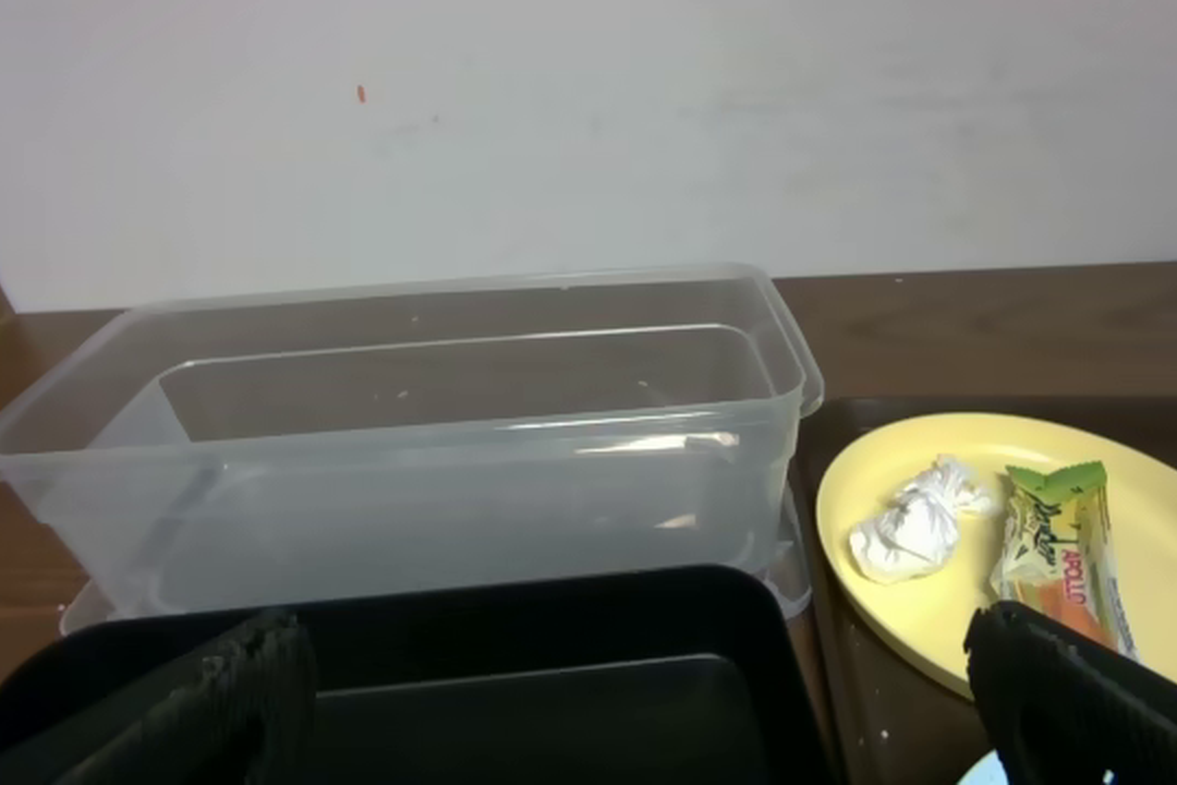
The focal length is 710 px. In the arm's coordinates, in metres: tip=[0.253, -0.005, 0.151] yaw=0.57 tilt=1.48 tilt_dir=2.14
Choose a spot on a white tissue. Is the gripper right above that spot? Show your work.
White tissue: pixel (912, 524)
Spot straight below the gripper: below the picture
Error right in the picture ≈ 0.118 m
Error up in the picture ≈ 0.171 m
Picture right, in the arm's axes = (cos(yaw), sin(yaw)) = (cos(0.57), sin(0.57)) = (0.842, 0.540)
Picture up, in the arm's axes = (-sin(yaw), cos(yaw)) = (-0.540, 0.842)
Move = error right * picture right + error up * picture up = 0.118 * (0.842, 0.540) + 0.171 * (-0.540, 0.842) = (0.007, 0.208) m
Target = tip + move = (0.253, -0.005) + (0.007, 0.208) = (0.260, 0.203) m
Distance to move = sqrt(0.007^2 + 0.208^2) = 0.208 m
Lined up (within 0.02 m)? 0.208 >= 0.02, so no
